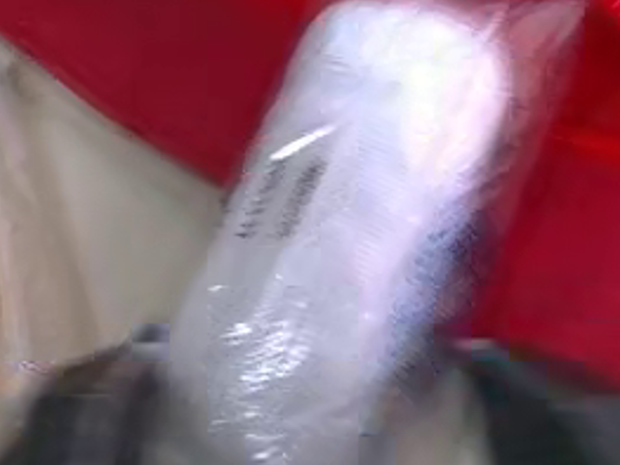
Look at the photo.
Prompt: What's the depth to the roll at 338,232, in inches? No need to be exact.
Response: Around 4 inches.

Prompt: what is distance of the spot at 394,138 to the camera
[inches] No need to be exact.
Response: I'd estimate 4 inches.

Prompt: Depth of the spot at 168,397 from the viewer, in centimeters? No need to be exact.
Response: 9 centimeters.

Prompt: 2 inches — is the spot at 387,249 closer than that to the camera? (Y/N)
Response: N.

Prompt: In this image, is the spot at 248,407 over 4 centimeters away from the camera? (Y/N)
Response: Y.

